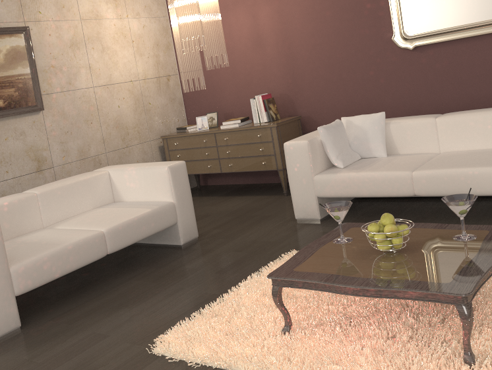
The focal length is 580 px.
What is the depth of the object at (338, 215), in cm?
297.7
